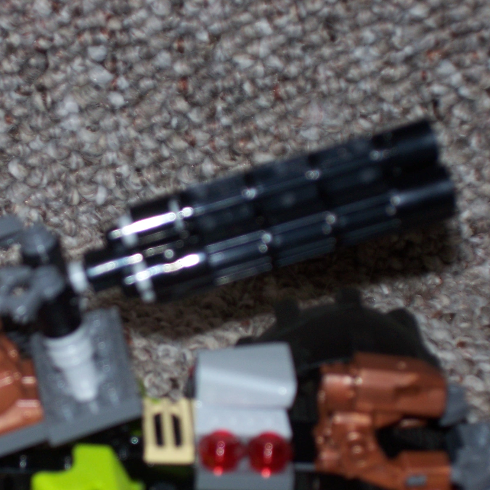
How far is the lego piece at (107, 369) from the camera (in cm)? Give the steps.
Edge pixels: (87, 313), (116, 425)
True size ≈ 1.9 cm
Size in the image = √((116 - 87)² + (425 - 313)²) = 116 px
Focal length ≈ 2240 px
Depth = focal length × true size / size in the image = 2240 × 1.9 / 116 = 36.7 cm
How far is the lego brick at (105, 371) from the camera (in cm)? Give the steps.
Edge pixels: (86, 313), (115, 424)
True size ≈ 1.9 cm
Size in the image = √((115 - 86)² + (424 - 313)²) = 115 px
Depth = focal length × true size / size in the image = 2240 × 1.9 / 115 = 37.0 cm
